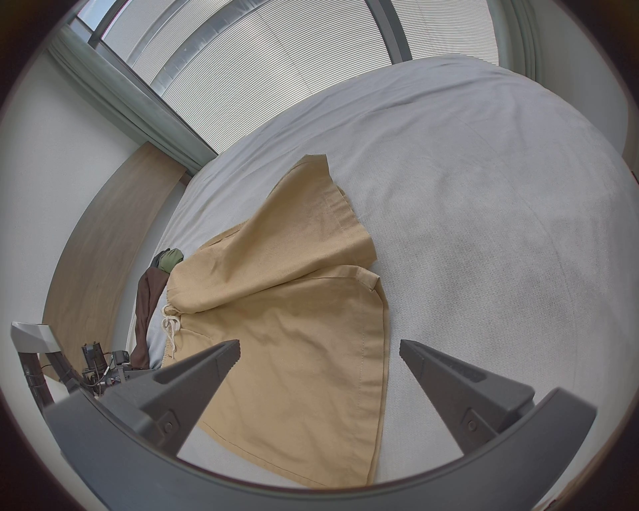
(1) Checking: how far is the spot at (460, 332) from my camera right now? Report lengths in centimetres.
Solution: roughly 11.2 cm
(2) Tell me how far into the scene the spot at (233, 122) sits, measured from the camera. Report lengths in centimetres.
Solution: roughly 90.6 cm
(3) Tell me the distance from the viewpoint to the spot at (304, 238). Report lengths in centimetres.
Solution: roughly 22.4 cm
